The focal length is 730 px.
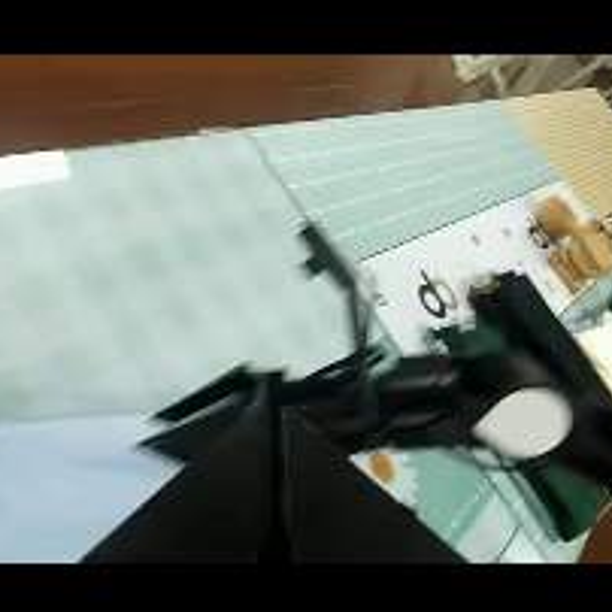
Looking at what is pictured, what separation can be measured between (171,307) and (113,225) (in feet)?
0.358

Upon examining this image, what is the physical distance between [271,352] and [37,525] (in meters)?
0.342

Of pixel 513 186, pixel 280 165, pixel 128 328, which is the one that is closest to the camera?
pixel 128 328

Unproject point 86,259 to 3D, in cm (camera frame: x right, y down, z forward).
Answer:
(-22.4, -4.8, 73.6)

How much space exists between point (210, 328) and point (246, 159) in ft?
1.014

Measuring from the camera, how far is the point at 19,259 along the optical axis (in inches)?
26.94

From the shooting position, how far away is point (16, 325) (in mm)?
648

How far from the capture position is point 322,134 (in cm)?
117.8

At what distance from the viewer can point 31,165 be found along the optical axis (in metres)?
0.753

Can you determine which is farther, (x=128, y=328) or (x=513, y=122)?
(x=513, y=122)

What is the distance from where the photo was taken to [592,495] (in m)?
1.084

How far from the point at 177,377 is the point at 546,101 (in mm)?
1743

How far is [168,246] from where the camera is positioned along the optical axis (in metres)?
0.819

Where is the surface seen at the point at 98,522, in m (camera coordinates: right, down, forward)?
(-0.174, 0.182, 0.603)

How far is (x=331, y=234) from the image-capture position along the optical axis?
3.426ft

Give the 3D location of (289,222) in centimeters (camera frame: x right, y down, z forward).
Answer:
(-2.3, -11.3, 99.2)

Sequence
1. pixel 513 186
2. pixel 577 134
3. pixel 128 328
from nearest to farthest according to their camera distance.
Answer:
pixel 128 328, pixel 513 186, pixel 577 134

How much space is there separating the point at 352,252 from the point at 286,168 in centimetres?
15.6

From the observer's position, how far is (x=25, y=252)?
0.692m

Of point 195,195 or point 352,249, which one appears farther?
point 352,249

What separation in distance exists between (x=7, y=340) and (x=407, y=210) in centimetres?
76.1

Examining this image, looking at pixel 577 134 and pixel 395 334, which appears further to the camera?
pixel 577 134

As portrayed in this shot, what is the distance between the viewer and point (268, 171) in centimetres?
102.5
